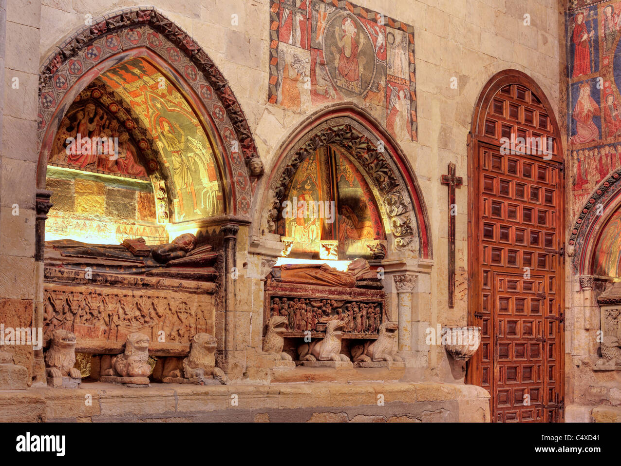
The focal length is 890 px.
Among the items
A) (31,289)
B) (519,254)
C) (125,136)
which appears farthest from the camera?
(519,254)

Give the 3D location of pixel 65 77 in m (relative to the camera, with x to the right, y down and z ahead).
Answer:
(-2.26, -1.43, 8.14)

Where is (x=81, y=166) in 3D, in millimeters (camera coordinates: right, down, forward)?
(-2541, -736, 9814)

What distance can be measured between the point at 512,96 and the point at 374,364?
4643 mm

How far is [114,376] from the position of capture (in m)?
8.50

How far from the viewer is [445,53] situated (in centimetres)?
1207

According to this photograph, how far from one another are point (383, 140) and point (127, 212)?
331 centimetres

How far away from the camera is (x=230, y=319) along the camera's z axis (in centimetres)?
936

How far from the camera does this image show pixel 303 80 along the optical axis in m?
10.3

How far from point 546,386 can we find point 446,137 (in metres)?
4.04

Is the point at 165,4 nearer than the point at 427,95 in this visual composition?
Yes

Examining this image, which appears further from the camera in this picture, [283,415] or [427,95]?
[427,95]

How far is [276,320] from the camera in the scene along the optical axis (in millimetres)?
9835

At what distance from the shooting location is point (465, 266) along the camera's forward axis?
12005 mm

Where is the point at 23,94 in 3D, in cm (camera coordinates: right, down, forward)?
(-233, -112, 719)

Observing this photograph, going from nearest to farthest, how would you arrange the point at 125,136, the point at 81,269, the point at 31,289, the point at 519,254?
the point at 31,289
the point at 81,269
the point at 125,136
the point at 519,254

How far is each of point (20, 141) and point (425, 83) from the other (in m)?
6.11

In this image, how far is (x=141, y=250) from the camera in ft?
30.4

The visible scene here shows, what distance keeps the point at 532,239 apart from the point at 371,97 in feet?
11.9

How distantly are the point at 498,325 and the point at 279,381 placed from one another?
3956 millimetres

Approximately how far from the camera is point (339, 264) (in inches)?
461

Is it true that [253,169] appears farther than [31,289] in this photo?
Yes
